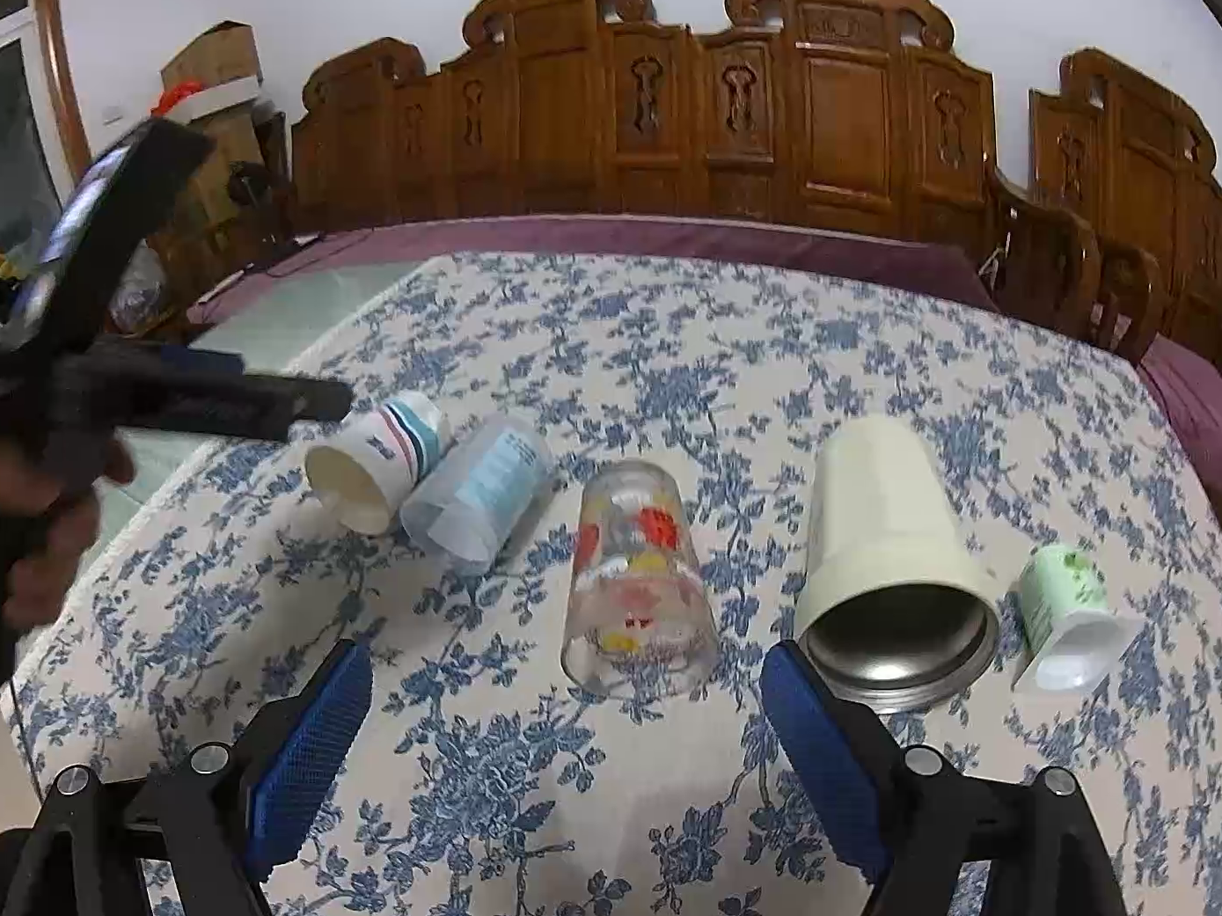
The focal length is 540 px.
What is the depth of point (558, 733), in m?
0.232
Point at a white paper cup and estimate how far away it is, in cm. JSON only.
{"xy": [381, 452], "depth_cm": 31.5}
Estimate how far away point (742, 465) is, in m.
0.339
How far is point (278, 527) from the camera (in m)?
0.359
